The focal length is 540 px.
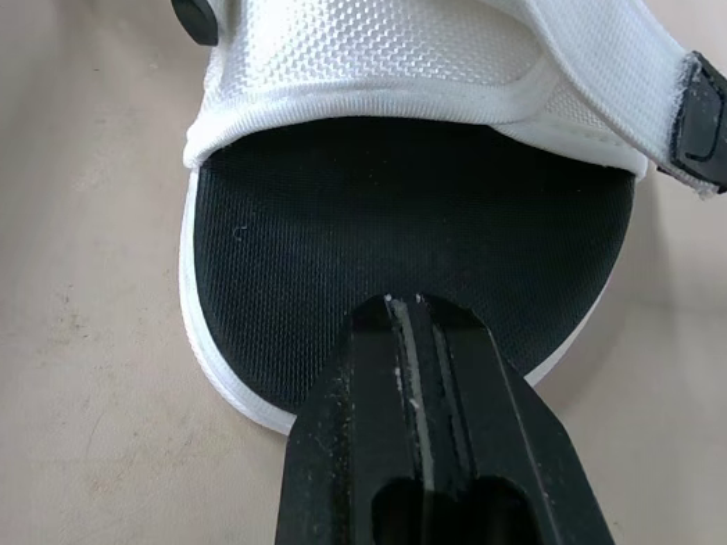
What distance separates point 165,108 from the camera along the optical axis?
0.128 meters

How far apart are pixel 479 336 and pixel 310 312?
0.038 metres

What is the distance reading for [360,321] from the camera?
78 mm

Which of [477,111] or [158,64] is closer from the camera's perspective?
[477,111]

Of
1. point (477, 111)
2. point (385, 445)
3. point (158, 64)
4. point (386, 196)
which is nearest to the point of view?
point (385, 445)

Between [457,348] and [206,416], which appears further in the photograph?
[206,416]

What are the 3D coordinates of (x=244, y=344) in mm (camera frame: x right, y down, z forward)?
(-22, 13, 100)

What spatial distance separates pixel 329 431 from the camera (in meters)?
0.062

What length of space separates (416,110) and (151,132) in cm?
7.0

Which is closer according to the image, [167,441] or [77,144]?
[167,441]

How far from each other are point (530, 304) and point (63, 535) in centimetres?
9.2

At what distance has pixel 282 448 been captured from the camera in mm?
97

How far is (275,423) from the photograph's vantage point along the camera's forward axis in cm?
9.5

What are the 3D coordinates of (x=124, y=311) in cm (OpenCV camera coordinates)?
(-4.6, 0.8, 10.5)

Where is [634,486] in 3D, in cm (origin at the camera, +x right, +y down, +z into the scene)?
(5.2, 4.1, 10.5)

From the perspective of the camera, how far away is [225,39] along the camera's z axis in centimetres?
9.1

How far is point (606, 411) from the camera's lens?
0.110 metres

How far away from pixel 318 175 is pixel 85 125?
0.192ft

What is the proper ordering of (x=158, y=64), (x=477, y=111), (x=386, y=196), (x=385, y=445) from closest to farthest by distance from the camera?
1. (x=385, y=445)
2. (x=477, y=111)
3. (x=386, y=196)
4. (x=158, y=64)

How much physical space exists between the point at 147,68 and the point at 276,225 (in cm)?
6.2

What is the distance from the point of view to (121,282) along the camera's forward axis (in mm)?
108

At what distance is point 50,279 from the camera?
0.106 metres
